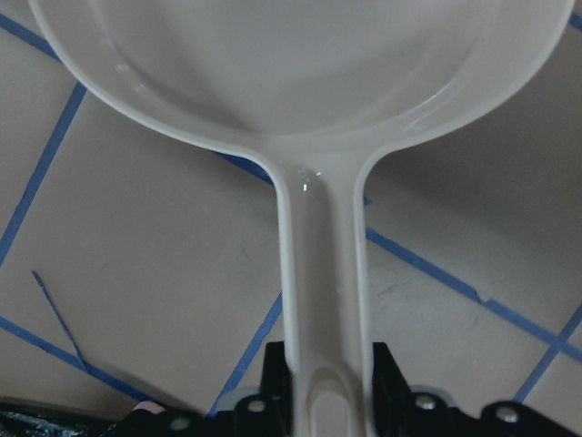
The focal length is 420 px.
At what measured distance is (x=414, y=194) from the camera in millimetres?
363

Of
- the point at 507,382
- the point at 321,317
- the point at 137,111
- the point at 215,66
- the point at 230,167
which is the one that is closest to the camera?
the point at 321,317

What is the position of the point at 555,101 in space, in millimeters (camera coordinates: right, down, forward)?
(219, -99, 352)

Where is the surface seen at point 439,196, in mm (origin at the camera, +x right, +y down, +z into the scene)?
(126, -21, 363)

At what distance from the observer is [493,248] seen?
36.9 centimetres

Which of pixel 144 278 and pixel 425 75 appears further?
pixel 144 278

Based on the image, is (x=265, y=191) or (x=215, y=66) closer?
(x=215, y=66)

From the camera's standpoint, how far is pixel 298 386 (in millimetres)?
145

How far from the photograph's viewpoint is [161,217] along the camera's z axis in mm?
367

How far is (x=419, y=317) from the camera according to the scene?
0.378 meters

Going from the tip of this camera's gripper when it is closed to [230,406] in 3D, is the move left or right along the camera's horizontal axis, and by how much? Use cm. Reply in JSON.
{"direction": "left", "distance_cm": 3.0}

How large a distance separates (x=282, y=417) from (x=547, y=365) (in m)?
0.363

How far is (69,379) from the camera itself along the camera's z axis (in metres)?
0.386

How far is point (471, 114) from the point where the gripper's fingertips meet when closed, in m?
0.116

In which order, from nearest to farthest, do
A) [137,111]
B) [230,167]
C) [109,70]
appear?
[137,111], [109,70], [230,167]

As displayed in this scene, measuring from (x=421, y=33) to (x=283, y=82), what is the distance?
0.253 feet

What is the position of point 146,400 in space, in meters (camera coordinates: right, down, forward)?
(-0.135, 0.166, 0.389)

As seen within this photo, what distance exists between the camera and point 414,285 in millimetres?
374

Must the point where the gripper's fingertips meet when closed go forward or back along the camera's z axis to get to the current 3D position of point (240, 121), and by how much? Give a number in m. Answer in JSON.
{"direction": "forward", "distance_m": 0.062}

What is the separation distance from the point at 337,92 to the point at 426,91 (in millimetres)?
45

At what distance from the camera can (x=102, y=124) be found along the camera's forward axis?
35.6 centimetres

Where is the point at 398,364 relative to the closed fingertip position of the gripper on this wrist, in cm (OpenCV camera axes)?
(8.3, 7.4, 22.3)

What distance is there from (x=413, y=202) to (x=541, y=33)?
0.200 meters

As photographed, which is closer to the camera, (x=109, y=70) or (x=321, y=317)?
(x=321, y=317)

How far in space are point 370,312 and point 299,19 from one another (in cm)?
25.2

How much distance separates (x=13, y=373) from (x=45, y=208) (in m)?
0.158

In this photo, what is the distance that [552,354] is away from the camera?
0.381m
